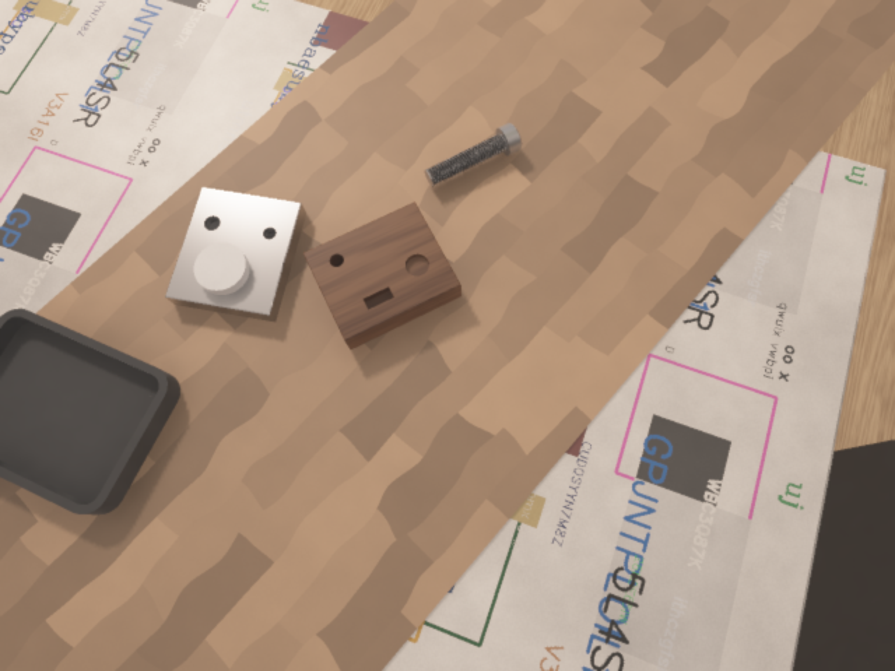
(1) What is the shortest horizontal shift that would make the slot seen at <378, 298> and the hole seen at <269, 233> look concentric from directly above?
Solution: 7 cm.
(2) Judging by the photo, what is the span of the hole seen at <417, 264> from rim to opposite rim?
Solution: 1 cm.
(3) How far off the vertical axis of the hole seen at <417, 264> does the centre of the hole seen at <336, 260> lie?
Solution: 4 cm.
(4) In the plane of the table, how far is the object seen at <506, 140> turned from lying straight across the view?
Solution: 29 deg.
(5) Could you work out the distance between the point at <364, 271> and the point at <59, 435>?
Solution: 16 cm.
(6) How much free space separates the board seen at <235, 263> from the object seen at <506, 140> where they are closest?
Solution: 7 cm.
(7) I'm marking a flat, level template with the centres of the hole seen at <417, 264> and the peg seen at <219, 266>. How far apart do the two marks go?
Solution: 10 cm.
